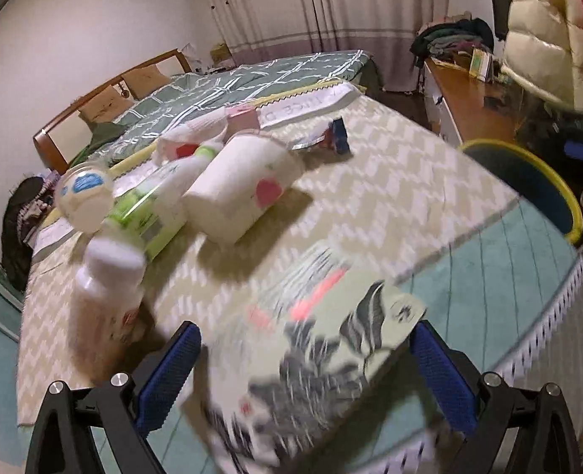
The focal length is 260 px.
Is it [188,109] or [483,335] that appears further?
[188,109]

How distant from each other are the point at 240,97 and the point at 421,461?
138.4 centimetres

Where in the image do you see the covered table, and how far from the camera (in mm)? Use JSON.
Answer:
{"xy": [409, 195], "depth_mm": 202}

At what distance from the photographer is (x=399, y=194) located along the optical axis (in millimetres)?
204

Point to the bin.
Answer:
(557, 183)

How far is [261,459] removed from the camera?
0.247 ft

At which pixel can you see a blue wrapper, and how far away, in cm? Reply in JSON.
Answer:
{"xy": [338, 139], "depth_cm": 25.3}

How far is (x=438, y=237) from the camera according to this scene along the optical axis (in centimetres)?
16.6

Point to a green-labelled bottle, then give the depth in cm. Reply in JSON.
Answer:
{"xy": [157, 204], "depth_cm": 18.7}

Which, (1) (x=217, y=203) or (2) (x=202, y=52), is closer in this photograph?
(1) (x=217, y=203)

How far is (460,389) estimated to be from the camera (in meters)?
0.06

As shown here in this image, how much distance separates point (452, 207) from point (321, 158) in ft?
0.46

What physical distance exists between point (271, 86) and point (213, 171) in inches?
49.61

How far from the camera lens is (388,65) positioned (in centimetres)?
222.5

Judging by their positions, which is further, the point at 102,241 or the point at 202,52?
the point at 202,52

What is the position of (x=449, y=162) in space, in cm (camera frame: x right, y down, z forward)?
(16.4, -8.1, 22.6)

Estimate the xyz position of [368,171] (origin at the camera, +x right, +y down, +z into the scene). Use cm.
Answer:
(7.3, -6.3, 23.4)

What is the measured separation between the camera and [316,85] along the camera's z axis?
0.40m

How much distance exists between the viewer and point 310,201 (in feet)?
0.72

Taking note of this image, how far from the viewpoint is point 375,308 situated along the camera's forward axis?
0.11 meters

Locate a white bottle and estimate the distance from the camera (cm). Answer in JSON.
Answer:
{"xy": [109, 288], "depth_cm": 11.2}

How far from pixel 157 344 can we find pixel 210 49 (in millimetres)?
3820
